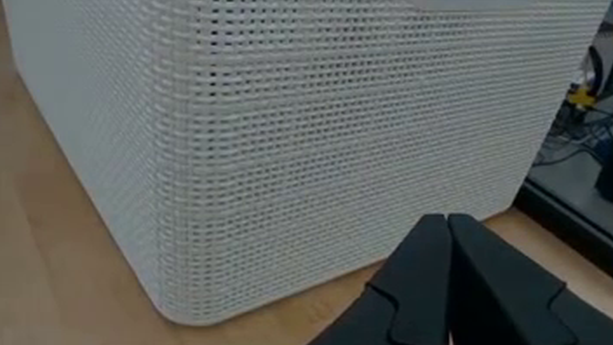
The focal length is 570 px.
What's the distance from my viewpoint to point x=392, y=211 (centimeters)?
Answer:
31.2 cm
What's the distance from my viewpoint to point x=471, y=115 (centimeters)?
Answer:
29.9 cm
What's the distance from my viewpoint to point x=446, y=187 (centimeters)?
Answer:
33.1 cm
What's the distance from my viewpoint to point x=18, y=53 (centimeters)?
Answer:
43.5 cm
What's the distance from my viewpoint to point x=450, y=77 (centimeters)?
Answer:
27.0 cm
